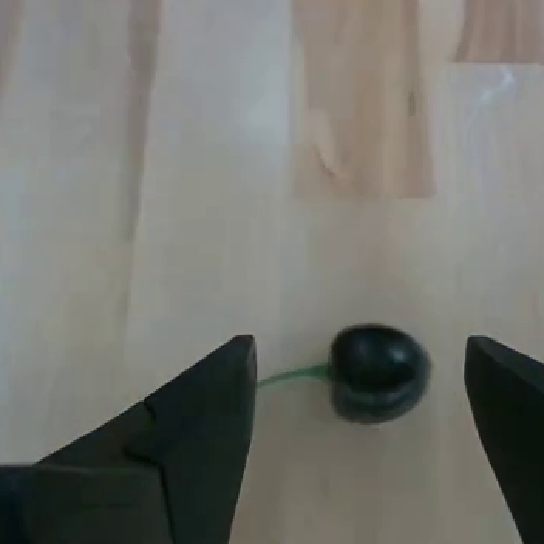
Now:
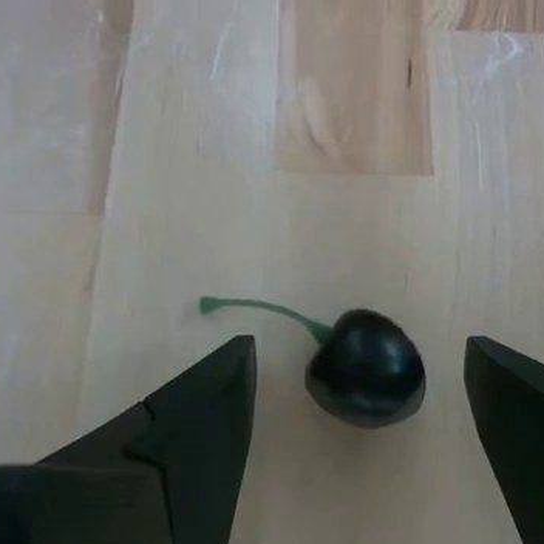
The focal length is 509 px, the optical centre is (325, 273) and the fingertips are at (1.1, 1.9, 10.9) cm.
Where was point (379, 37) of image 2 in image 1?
[381, 71]
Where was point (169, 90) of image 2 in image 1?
[191, 124]
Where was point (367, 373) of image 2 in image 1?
[375, 377]
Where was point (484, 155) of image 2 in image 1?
[481, 176]
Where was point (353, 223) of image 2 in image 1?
[361, 242]
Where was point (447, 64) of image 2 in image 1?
[444, 94]
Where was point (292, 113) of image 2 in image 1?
[304, 143]
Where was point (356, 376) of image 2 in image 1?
[365, 380]
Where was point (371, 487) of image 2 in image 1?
[378, 477]
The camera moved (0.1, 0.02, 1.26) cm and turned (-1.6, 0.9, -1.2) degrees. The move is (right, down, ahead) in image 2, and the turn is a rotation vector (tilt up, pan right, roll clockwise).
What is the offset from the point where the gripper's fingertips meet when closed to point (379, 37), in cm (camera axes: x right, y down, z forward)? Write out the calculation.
In image 1: (381, 71)
Lens distortion: small
Without the rotation = (381, 71) rotated by (1.6, -0.9, 1.2) degrees = (378, 56)
Disparity in y = 56 - 37 = 19 px
Pixels from centre = 56 - 273 = -217 px
Depth = (focal length * move down - pixels from centre * move ahead) / disparity = (509 * 0.02 - (-217) * 1.26) / 19 = (10.18 - (-273.42)) / 19 = 283.6 / 19 = 14.9 cm
Right of the camera = (x - centre x) * depth / focal length = (379 - 325) * 14.9 / 509 = 1.6 cm
Down from the camera = (y - centre y) * depth / focal length = (37 - 273) * 14.9 / 509 = -6.9 cm
Offset = (right, down, depth) - fingertips = (1.6, -6.9, 14.9) - (1.1, 1.9, 10.9) = (0.5, -8.8, 4.0) cm
Would closing now pinch that exact spot? no
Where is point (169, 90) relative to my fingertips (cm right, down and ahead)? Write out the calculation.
In image 1: (191, 124)
Lens distortion: small
Without the rotation = (191, 124) rotated by (1.6, -0.9, 1.2) degrees = (185, 105)
Disparity in x = 185 - 169 = 16 px
Pixels from centre = 185 - 325 = -140 px
Depth = (focal length * move right - pixels from centre * move ahead) / disparity = (509 * 0.1 - (-140) * 1.26) / 16 = (50.9 - (-176.4)) / 16 = 227.3 / 16 = 14.2 cm
Right of the camera = (x - centre x) * depth / focal length = (169 - 325) * 14.2 / 509 = -4.4 cm
Down from the camera = (y - centre y) * depth / focal length = (90 - 273) * 14.2 / 509 = -5.1 cm
Offset = (right, down, depth) - fingertips = (-4.4, -5.1, 14.2) - (1.1, 1.9, 10.9) = (-5.5, -7.0, 3.3) cm
Would closing now pinch that exact spot? no
